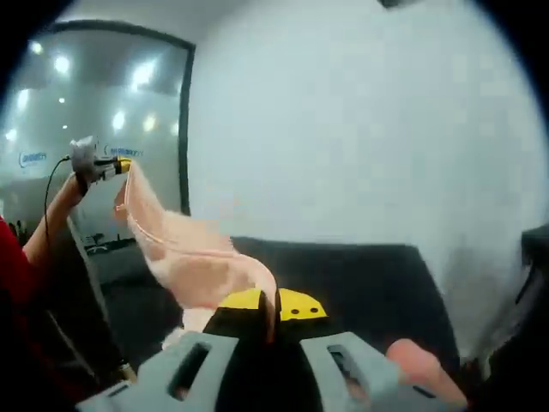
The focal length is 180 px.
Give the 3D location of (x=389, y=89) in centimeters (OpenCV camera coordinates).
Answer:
(42.6, -43.6, 46.7)

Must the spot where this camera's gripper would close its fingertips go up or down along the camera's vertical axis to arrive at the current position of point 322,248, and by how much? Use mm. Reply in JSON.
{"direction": "down", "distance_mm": 91}

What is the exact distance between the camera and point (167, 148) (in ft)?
3.383

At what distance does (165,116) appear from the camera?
0.970 meters

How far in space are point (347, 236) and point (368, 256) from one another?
0.169 meters

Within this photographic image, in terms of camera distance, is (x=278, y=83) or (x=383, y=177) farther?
(x=278, y=83)

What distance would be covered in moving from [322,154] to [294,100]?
0.901 ft

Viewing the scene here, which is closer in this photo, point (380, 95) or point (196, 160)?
point (380, 95)

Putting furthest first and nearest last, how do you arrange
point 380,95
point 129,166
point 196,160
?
point 196,160 → point 380,95 → point 129,166

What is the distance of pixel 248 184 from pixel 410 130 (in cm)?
74.0

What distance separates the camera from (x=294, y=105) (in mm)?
683

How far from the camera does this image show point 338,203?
2.131 feet

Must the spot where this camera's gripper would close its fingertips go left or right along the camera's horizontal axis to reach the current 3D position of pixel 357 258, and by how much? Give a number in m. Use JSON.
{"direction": "right", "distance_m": 0.230}

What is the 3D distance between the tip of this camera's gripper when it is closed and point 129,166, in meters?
0.465

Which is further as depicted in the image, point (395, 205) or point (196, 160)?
point (196, 160)

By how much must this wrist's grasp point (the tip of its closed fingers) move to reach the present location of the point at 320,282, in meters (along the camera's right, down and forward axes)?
(0.093, 0.116, 0.250)

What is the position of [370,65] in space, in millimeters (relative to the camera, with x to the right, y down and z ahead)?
(380, -560, 477)

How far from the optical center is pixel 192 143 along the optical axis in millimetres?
1080

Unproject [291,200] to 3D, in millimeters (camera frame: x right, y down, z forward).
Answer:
(71, -28, 751)

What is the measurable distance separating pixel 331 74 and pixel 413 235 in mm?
703

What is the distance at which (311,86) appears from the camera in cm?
62.7

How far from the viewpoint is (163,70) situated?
2.816 feet

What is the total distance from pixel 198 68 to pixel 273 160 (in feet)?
3.506

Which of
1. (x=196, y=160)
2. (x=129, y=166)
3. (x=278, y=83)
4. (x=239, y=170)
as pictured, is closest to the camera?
(x=129, y=166)

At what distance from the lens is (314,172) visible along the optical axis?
0.683 metres

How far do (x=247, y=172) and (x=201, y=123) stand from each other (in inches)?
20.93

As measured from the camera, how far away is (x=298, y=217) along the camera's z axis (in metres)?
0.741
